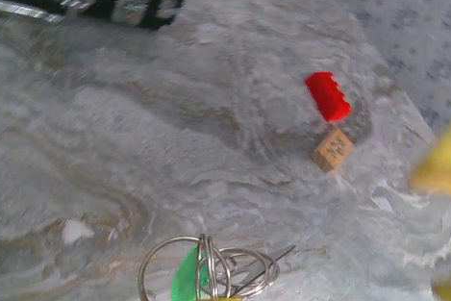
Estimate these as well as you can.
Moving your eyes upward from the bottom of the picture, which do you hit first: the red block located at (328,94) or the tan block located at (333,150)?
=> the tan block
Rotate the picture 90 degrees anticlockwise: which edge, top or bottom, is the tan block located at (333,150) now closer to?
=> top
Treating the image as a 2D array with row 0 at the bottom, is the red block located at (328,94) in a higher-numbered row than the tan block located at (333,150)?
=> yes
